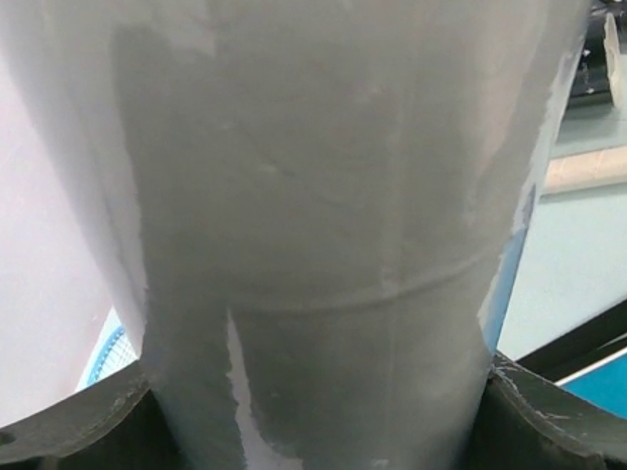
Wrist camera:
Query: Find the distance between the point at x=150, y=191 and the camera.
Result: Around 60 millimetres.
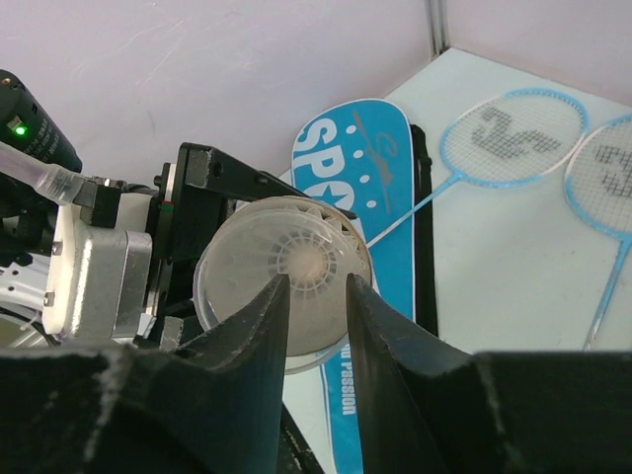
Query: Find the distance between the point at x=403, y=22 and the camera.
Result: Around 807 millimetres.
